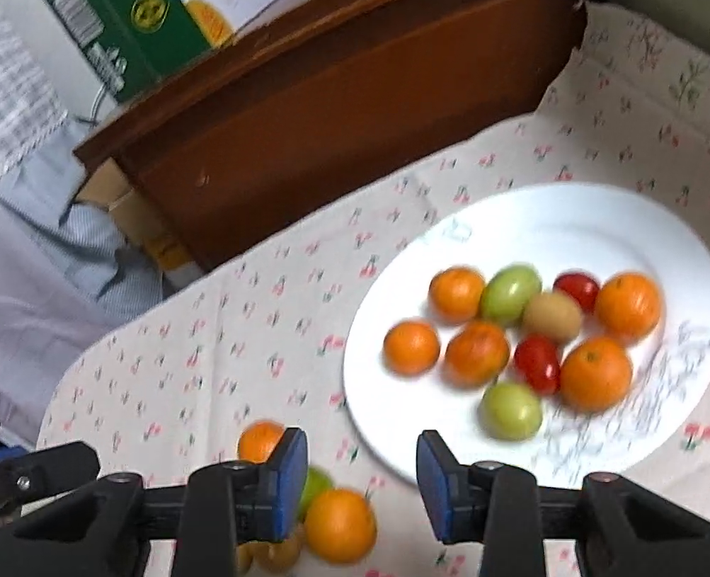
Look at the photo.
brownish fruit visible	yes
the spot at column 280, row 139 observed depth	18 inches
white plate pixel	column 682, row 265
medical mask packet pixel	no medical mask packet in this image
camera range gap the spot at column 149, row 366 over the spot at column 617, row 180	4 inches
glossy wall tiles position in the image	no glossy wall tiles in this image
